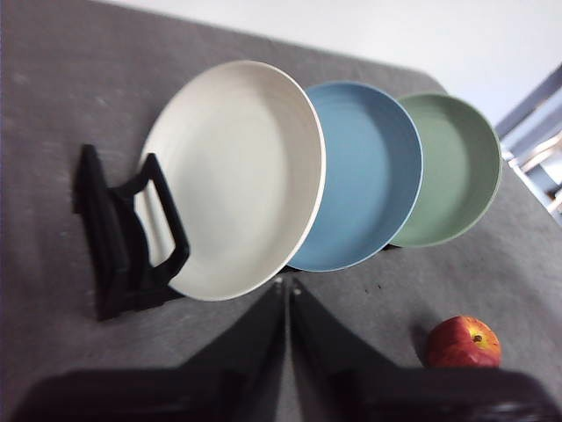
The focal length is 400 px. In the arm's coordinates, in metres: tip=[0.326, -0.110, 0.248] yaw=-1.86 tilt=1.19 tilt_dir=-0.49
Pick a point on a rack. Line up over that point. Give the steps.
Rack: pixel (133, 238)
Where the gripper would land: below the image
Gap right in the image ≈ -0.055 m
Gap up in the image ≈ 0.167 m
Image right, in the arm's axes = (cos(yaw), sin(yaw)) = (cos(-1.86), sin(-1.86)) = (-0.285, -0.958)
Image up, in the arm's axes = (-sin(yaw), cos(yaw)) = (0.958, -0.285)
Move = gap right · image right + gap up · image up = -0.055 · (-0.285, -0.958) + 0.167 · (0.958, -0.285) = (0.176, 0.005) m
Goal = tip + move = (0.326, -0.110) + (0.176, 0.005) = (0.502, -0.105) m
Length of the move = √(0.176² + 0.005²) = 0.176 m
Already lined up (within 0.02 m)? 0.176 ≥ 0.02, so no
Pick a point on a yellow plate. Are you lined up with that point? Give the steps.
Yellow plate: pixel (238, 176)
Where the gripper would land: below the image
Gap right in the image ≈ 0.013 m
Gap up in the image ≈ 0.209 m
Image right, in the arm's axes = (cos(yaw), sin(yaw)) = (cos(-1.86), sin(-1.86)) = (-0.285, -0.958)
Image up, in the arm's axes = (-sin(yaw), cos(yaw)) = (0.958, -0.285)
Move = gap right · image right + gap up · image up = 0.013 · (-0.285, -0.958) + 0.209 · (0.958, -0.285) = (0.197, -0.072) m
Goal = tip + move = (0.326, -0.110) + (0.197, -0.072) = (0.523, -0.182) m
Length of the move = √(0.197² + (-0.072)²) = 0.210 m
Lined up (within 0.02 m)? 0.210 ≥ 0.02, so no
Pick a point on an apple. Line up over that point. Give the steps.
Apple: pixel (464, 344)
Where the gripper would land: below the image
Gap right in the image ≈ 0.292 m
Gap up in the image ≈ 0.132 m
Image right, in the arm's axes = (cos(yaw), sin(yaw)) = (cos(-1.86), sin(-1.86)) = (-0.285, -0.958)
Image up, in the arm's axes = (-sin(yaw), cos(yaw)) = (0.958, -0.285)
Move = gap right · image right + gap up · image up = 0.292 · (-0.285, -0.958) + 0.132 · (0.958, -0.285) = (0.043, -0.317) m
Goal = tip + move = (0.326, -0.110) + (0.043, -0.317) = (0.369, -0.427) m
Length of the move = √(0.043² + (-0.317)²) = 0.320 m
Already lined up (within 0.02 m)? 0.320 ≥ 0.02, so no
